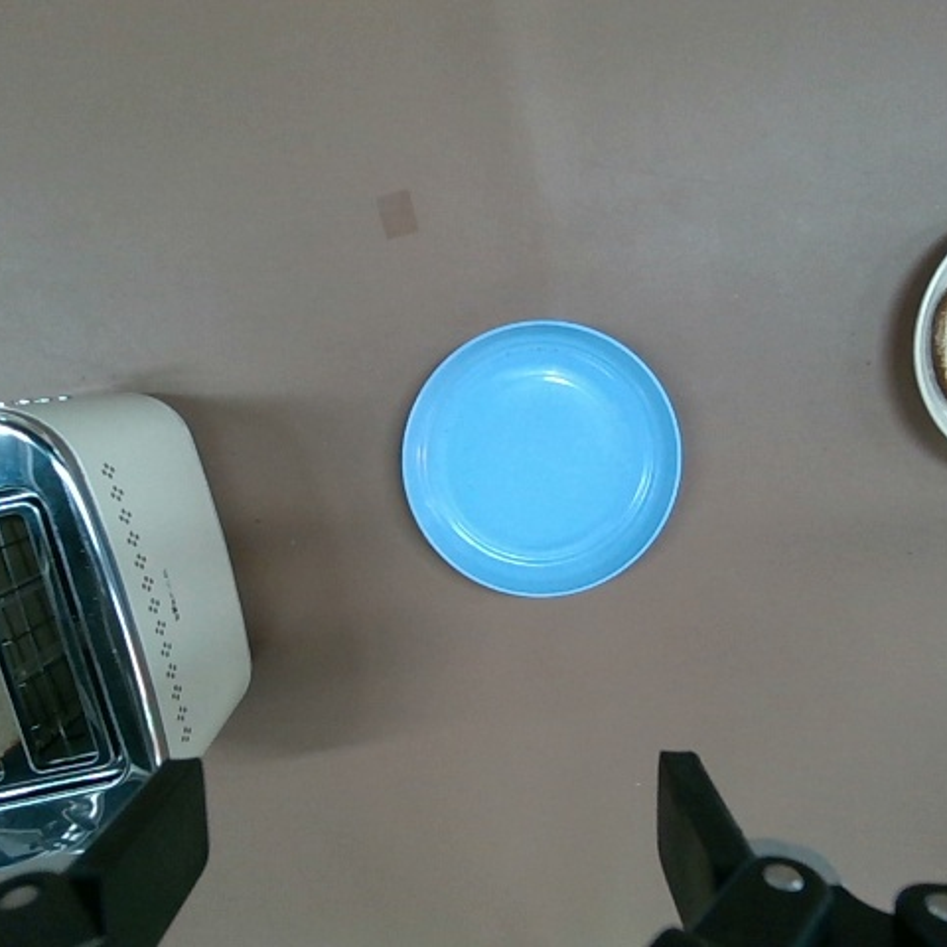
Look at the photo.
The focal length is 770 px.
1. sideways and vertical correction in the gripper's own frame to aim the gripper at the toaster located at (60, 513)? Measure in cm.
In the end effector's frame, pointing the fingers straight at the toaster located at (60, 513) calls for a shift of 20.6 centimetres to the left and 2.6 centimetres up.
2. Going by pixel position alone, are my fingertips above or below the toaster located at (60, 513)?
The fingertips appear below the toaster located at (60, 513) in the image.
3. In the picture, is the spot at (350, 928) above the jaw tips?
No.
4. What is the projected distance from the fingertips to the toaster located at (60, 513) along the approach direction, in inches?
Around 8.8 inches to go.
